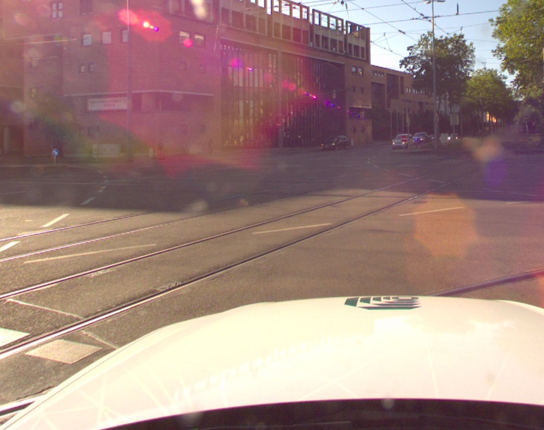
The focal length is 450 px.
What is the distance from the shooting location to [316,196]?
12437 millimetres

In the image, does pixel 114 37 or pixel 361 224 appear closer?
pixel 361 224

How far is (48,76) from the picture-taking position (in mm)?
54191

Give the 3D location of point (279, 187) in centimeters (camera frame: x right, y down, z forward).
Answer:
(33, -87, 1505)

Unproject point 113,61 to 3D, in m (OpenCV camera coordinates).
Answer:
(-15.71, -15.68, 48.98)

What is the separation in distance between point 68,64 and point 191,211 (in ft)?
157

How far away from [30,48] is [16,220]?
50.3 meters

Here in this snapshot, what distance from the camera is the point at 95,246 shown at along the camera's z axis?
26.7ft

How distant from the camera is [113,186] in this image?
18.6m

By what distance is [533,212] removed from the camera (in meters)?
7.95

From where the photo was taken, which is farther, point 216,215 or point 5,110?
point 5,110

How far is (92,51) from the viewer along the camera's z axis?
50.1 m

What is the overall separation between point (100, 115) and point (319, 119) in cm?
2570

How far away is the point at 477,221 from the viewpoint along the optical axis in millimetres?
7578

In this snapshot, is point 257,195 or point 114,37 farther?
point 114,37

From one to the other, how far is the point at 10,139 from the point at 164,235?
66.4m

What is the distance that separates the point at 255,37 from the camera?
180ft

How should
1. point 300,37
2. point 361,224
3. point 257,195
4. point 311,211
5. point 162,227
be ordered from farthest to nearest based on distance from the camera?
point 300,37
point 257,195
point 311,211
point 162,227
point 361,224

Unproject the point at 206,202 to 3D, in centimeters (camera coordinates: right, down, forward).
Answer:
(-155, -38, 1244)

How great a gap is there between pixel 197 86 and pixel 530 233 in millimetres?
47417

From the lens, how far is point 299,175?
1921 cm

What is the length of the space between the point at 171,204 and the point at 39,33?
50.1 metres

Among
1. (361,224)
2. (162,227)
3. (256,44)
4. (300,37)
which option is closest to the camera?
(361,224)
